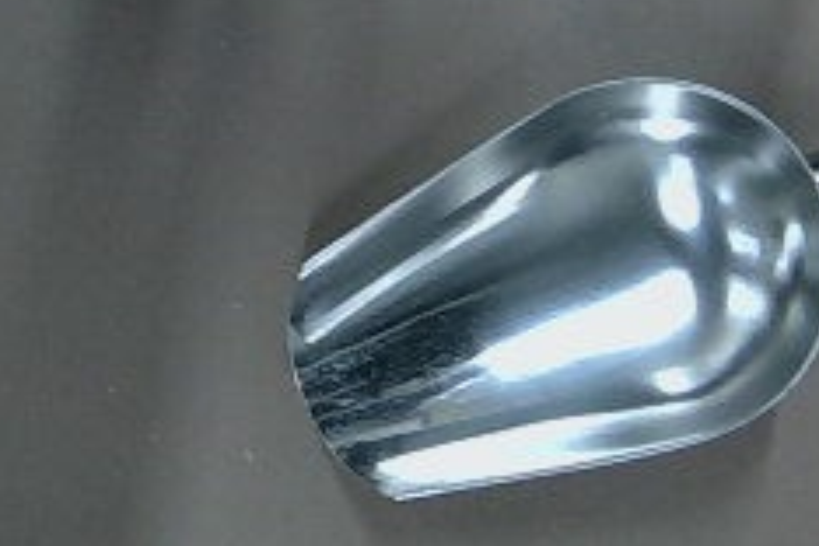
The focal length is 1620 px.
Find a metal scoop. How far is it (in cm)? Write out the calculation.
Location: (582, 285)
Edge pixels: (706, 86), (774, 404)
Size in pixels = √((774 − 706)² + (404 − 86)²) = 325 px
Physical size ≈ 8.4 cm
Distance from the camera = focal length × physical size / size in pixels = 1620 × 8.4 / 325 = 41.9 cm
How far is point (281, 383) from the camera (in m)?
0.47
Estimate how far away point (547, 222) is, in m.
0.44
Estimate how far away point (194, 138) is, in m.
0.48
